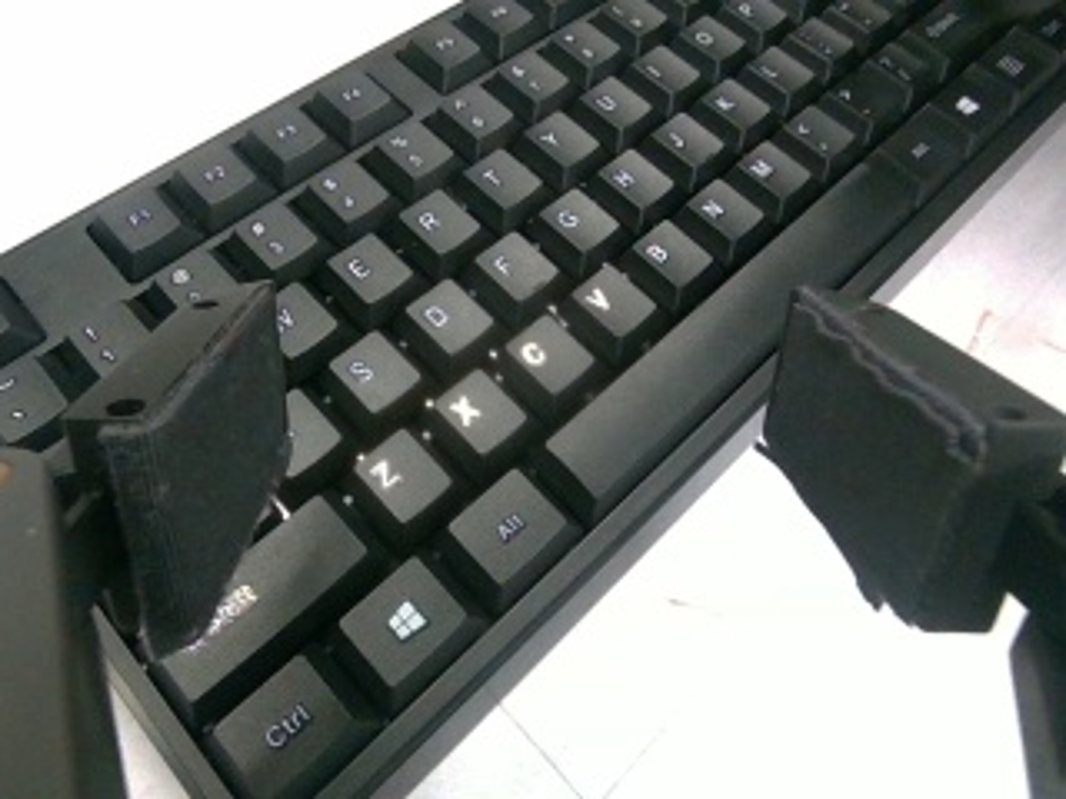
Fingers open to 3.2 cm. Is the space bar narrow enough for them?
1: No
2: Yes
Answer:
2
To reach the Shift key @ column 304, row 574, which way would the keyboard @ column 534, row 208 need to slide across the image, right or left?
1: left
2: right
Answer:
1
which way does the space bar need to move to get to the Shift key? left or right?
1: right
2: left
Answer:
2
Picture-wise, is the Shift key up or down from the space bar?
1: down
2: up
Answer:
1
To get the space bar onto the keyboard @ column 534, row 208, is the required image direction down or up?
1: down
2: up
Answer:
2
